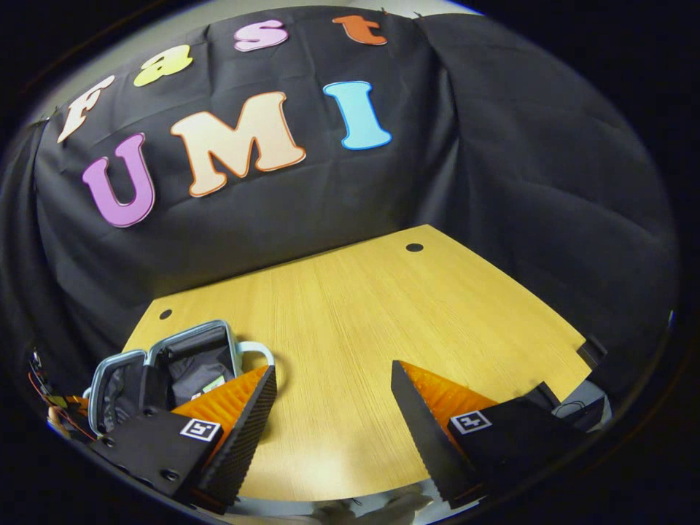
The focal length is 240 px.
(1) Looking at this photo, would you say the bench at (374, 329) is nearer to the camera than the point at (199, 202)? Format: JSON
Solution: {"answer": true}
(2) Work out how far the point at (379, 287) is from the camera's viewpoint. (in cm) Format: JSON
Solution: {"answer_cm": 58.5}
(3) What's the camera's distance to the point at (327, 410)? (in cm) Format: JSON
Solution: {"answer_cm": 30.8}
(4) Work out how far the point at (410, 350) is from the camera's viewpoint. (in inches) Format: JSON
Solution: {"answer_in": 15.7}
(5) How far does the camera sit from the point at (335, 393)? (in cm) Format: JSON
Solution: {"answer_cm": 33.7}
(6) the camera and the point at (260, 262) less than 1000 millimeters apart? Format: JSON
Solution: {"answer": true}
